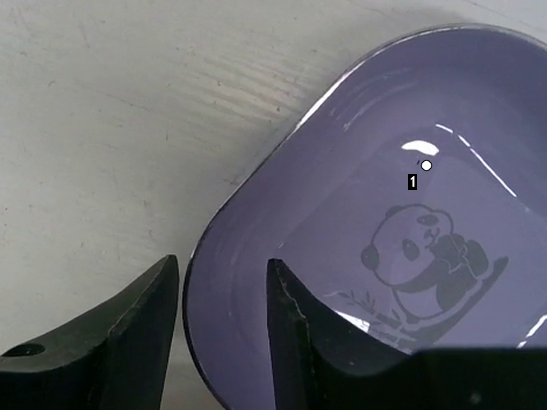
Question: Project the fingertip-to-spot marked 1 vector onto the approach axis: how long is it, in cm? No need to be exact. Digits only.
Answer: 4

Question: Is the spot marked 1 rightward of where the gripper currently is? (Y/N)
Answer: Y.

